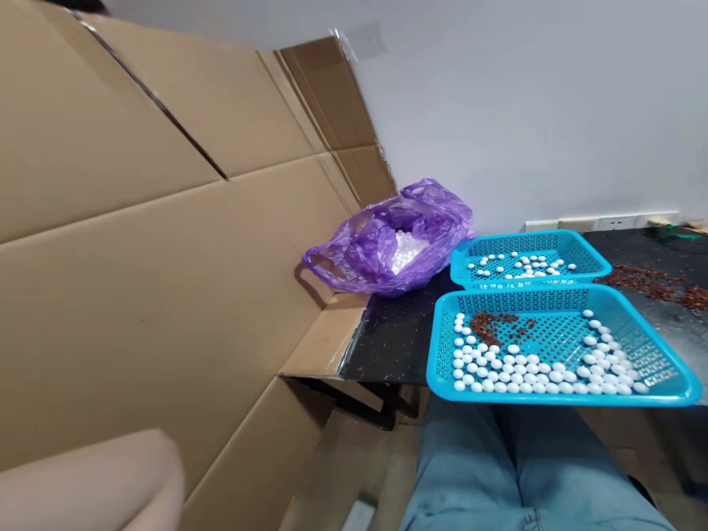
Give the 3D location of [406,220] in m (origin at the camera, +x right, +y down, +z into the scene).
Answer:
(0.135, -0.161, 0.620)

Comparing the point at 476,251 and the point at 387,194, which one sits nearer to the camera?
the point at 476,251

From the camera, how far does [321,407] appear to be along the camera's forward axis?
532 mm

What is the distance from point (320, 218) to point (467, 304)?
40.9cm

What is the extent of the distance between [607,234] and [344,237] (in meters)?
0.658

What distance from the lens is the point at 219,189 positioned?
0.431 metres

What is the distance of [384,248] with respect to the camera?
1.623 feet

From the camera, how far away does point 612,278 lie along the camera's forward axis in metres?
0.318

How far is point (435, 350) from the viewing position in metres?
0.305

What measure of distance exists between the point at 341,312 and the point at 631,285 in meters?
0.576

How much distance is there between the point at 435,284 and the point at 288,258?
30.8 cm

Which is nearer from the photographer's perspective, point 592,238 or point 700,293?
point 700,293

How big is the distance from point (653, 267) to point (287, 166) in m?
0.761

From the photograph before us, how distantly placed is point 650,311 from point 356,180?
0.695 metres

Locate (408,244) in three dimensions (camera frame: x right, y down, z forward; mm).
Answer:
(139, -75, 615)

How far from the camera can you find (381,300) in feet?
1.739

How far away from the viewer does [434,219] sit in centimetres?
54.4

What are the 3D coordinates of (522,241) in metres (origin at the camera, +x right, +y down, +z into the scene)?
(0.392, -0.077, 0.474)

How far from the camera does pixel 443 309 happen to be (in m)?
0.369

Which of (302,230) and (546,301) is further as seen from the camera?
(302,230)

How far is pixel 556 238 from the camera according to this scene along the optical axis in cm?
43.7
